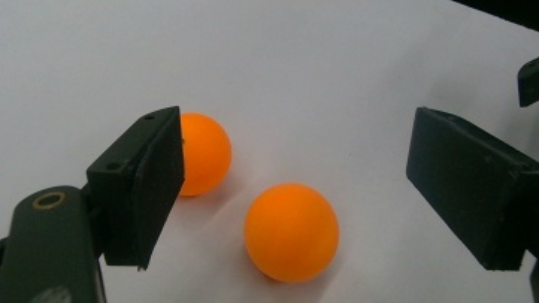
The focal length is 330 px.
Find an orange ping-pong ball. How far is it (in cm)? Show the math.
Location: (291, 229)
Endpoints: (291, 184), (291, 281)
Span in pixels = 281 - 184 = 97 px
Actual span ≈ 3.7 cm
Distance = focal length × actual span / span in pixels = 330 × 3.7 / 97 = 12.6 cm
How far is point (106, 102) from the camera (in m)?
0.203
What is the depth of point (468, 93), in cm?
24.9
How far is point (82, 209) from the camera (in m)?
0.063
